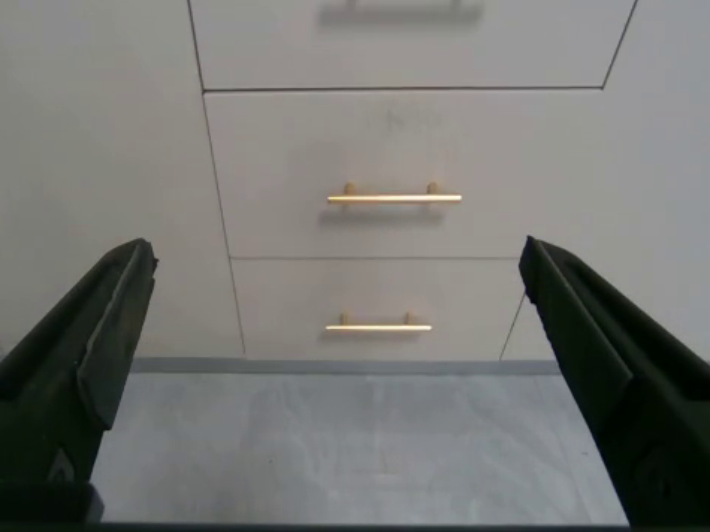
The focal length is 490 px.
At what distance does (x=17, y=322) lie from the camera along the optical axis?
27.01 inches

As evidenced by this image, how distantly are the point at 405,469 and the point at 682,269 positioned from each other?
18.03 inches

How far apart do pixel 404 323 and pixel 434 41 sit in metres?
0.379

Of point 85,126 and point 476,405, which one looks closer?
point 85,126

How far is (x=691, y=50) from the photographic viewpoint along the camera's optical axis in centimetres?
46.8

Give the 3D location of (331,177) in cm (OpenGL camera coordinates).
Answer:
(-2.8, 9.8, -53.7)

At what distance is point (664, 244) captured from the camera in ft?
2.062

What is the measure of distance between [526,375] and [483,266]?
315 mm

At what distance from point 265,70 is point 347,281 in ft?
0.944

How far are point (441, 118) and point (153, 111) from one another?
0.292 meters

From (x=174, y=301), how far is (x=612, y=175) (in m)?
0.565

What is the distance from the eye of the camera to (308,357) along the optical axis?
2.459ft

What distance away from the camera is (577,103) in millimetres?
497

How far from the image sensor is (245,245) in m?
0.600

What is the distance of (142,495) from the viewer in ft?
2.268

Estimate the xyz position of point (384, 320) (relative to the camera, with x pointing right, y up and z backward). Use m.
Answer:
(0.040, -0.077, -0.692)

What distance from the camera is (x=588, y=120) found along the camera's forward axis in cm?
50.8

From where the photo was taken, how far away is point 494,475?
729 millimetres

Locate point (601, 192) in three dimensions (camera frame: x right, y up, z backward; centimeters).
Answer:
(27.3, 8.3, -57.0)

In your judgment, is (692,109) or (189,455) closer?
(692,109)
